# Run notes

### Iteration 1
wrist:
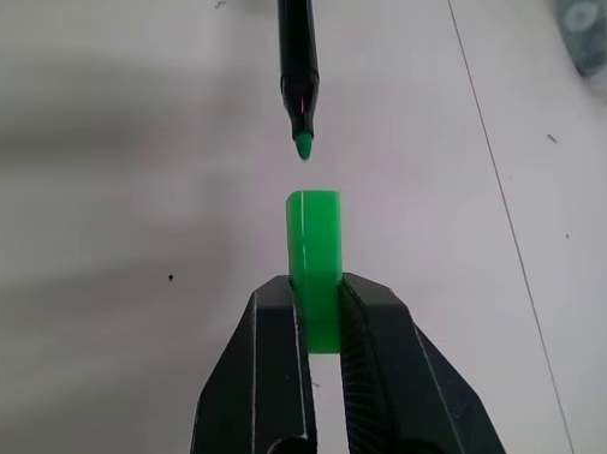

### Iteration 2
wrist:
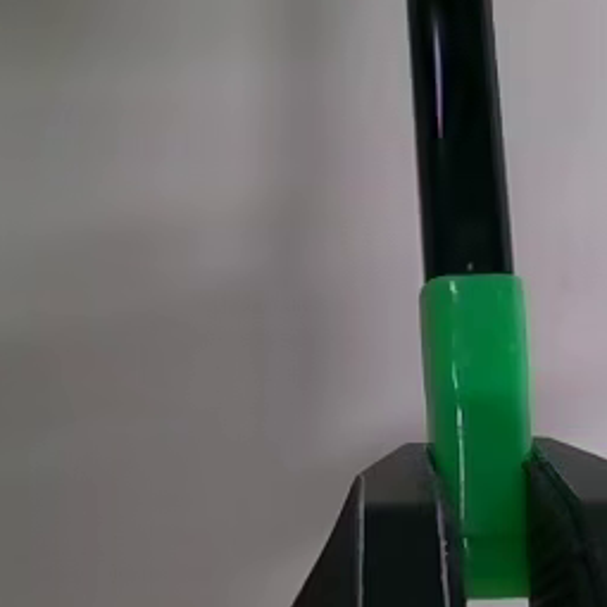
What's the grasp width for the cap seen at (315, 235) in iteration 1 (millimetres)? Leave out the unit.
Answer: 10
